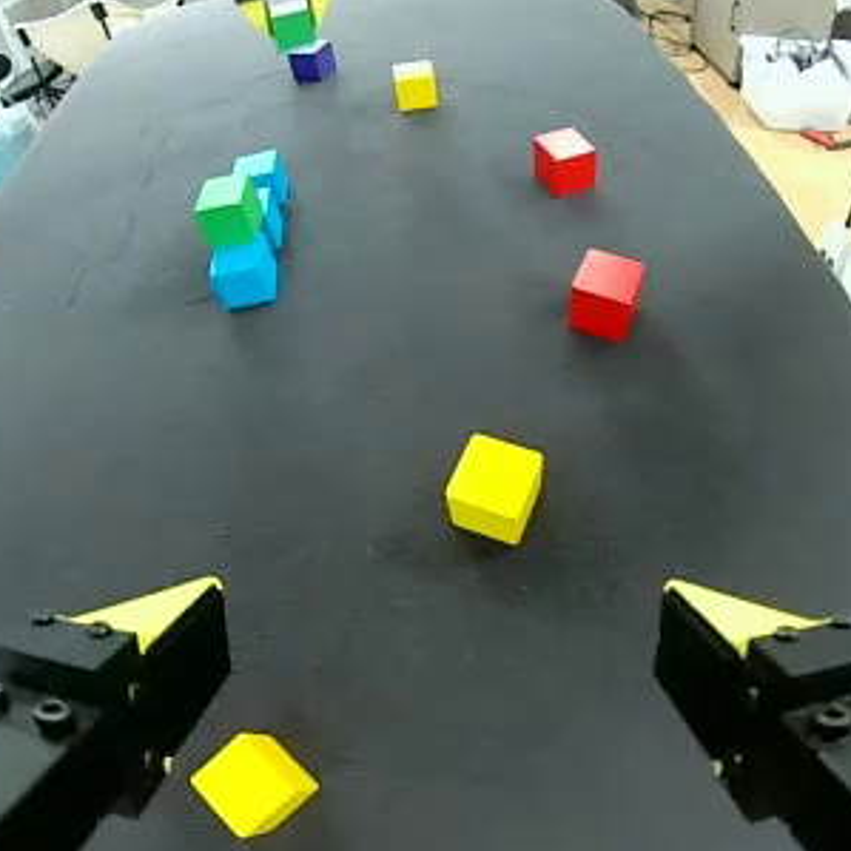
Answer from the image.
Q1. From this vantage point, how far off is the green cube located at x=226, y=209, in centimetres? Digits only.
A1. 30.5

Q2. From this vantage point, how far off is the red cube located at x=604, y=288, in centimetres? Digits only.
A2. 28.0

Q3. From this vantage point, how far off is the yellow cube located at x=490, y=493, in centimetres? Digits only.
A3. 22.7

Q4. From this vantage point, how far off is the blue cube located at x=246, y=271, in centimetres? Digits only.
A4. 31.8

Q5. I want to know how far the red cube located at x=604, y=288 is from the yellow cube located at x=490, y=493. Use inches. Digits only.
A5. 4.7

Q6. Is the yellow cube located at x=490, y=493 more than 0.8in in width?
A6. yes

